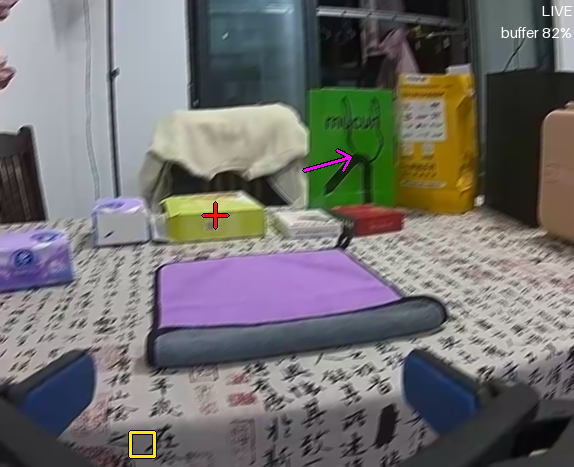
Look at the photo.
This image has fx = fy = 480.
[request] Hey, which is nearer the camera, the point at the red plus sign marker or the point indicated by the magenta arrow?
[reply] the point at the red plus sign marker
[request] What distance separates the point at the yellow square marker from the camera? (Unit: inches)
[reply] 12.8 inches
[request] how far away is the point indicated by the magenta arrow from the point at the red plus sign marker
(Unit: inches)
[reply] 13.2 inches
